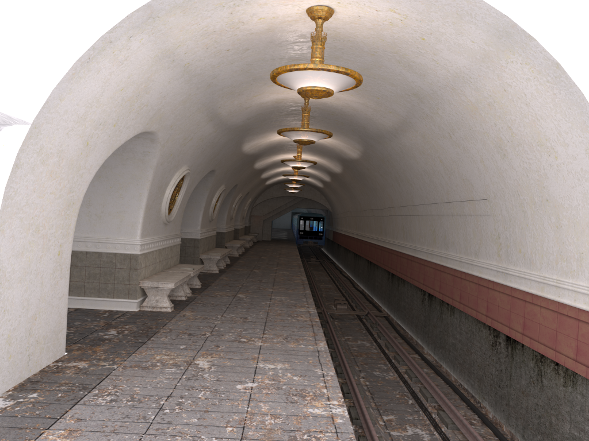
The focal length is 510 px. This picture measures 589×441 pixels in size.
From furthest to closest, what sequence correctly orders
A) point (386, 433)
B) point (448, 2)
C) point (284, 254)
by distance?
point (284, 254) → point (386, 433) → point (448, 2)

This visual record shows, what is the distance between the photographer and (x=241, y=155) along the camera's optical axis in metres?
14.7

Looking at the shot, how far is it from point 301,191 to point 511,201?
26.7 meters

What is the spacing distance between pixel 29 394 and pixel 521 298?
227 inches

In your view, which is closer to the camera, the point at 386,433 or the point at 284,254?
the point at 386,433

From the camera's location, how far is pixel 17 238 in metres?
4.70

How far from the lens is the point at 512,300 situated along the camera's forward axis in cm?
691

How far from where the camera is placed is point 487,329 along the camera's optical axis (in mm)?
7932

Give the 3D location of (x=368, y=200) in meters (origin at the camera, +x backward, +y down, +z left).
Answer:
(-17.86, -0.69, -2.59)

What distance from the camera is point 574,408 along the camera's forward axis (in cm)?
548

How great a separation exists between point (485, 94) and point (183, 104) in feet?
13.3

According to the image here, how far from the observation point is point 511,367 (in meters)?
7.03

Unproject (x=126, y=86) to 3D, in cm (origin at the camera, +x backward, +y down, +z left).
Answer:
(-546, -143, 180)

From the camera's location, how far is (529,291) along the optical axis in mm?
6363

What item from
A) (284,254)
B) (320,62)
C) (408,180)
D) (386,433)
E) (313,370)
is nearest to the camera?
(320,62)

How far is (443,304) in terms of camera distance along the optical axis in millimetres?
10146

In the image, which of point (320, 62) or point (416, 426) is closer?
point (320, 62)

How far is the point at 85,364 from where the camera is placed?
563 centimetres

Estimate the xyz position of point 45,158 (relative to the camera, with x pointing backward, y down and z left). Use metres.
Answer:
(-4.82, -0.58, 2.36)

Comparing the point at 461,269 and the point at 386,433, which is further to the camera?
the point at 461,269

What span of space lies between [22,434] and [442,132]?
21.6ft

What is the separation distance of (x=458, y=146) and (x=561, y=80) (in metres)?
3.11

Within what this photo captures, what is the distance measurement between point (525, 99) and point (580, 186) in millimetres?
1032
